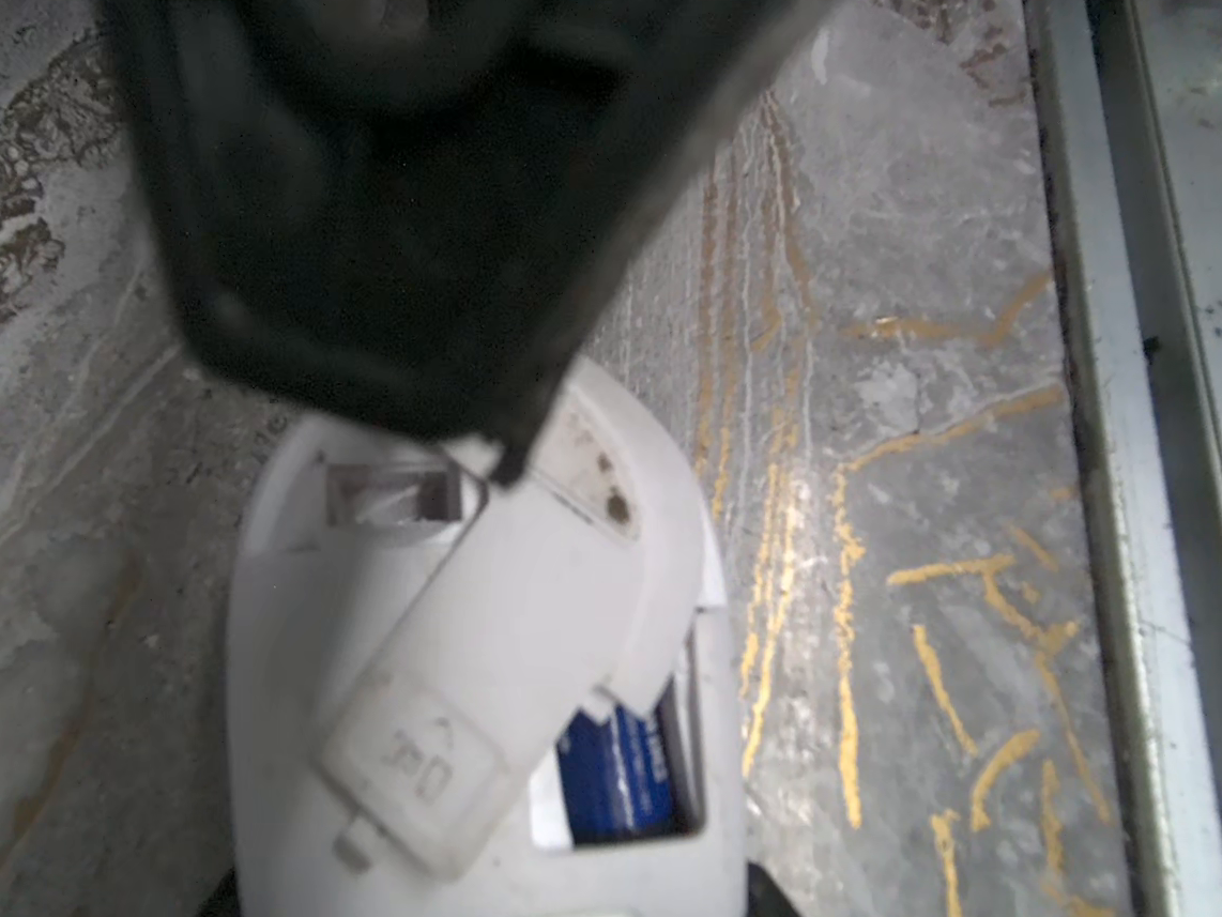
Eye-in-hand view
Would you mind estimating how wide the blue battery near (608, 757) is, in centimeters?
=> 1 centimeter
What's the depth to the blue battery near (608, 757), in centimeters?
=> 8 centimeters
